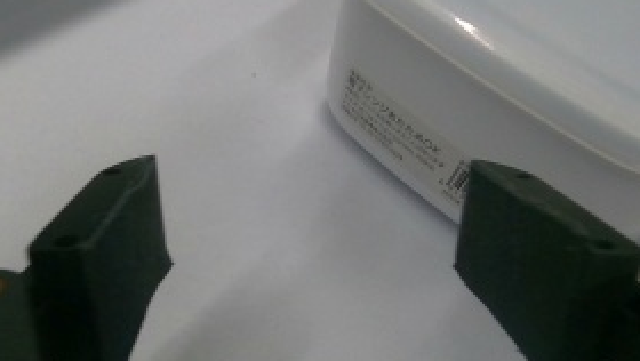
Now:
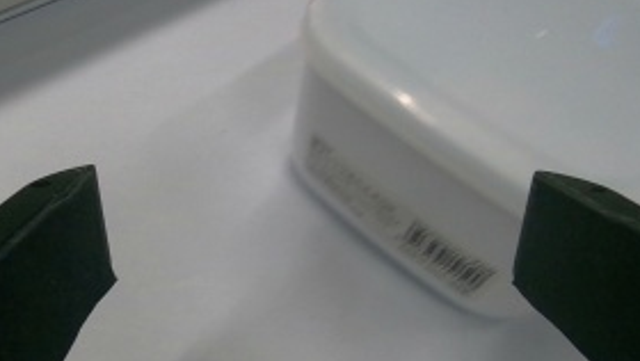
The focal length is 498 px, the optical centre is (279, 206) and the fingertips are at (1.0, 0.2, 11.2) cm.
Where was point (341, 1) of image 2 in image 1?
out of view
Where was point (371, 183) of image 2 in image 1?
[414, 122]
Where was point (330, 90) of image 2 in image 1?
[377, 18]
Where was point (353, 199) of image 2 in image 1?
[393, 142]
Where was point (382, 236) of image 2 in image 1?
[424, 180]
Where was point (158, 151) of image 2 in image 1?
[186, 96]
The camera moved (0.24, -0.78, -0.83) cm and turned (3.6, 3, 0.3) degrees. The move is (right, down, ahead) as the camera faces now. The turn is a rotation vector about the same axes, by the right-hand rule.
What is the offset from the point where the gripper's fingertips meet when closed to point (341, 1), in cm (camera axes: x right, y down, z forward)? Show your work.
Match in image 1: out of view, so can't triangulate
Estimated depth ≈ 14.7 cm
Right of the camera = (x − centre x) × depth / focal length = (341 − 279) × 14.7 / 498 = 1.8 cm
Down from the camera = (y − centre y) × depth / focal length = (1 − 206) × 14.7 / 498 = -6.1 cm
Offset = (right, down, depth) − fingertips = (1.8, -6.1, 14.7) − (1.0, 0.2, 11.2) = (0.8, -6.3, 3.5) cm
Between the fingers? no
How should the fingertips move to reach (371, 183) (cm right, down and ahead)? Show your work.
Match in image 1: (414, 122)
Lens distortion: small
Corrected for the turn = (414, 122) rotated by (-3.6, -3, -0.3) degrees = (385, 154)
Disparity in y = 154 − 183 = -29 px
Pixels from centre = 154 − 206 = -52 px
Depth = (focal length × move down − pixels from centre × move ahead) / disparity = (498 × (-0.78) − (-52) × (-0.83)) / (-29) = (-388.44 − 43.16) / (-29) = -431.6 / (-29) = 14.9 cm
Right of the camera = (x − centre x) × depth / focal length = (371 − 279) × 14.9 / 498 = 2.8 cm
Down from the camera = (y − centre y) × depth / focal length = (183 − 206) × 14.9 / 498 = -0.7 cm
Offset = (right, down, depth) − fingertips = (2.8, -0.7, 14.9) − (1.0, 0.2, 11.2) = (1.8, -0.9, 3.7) cm
Between the fingers? no
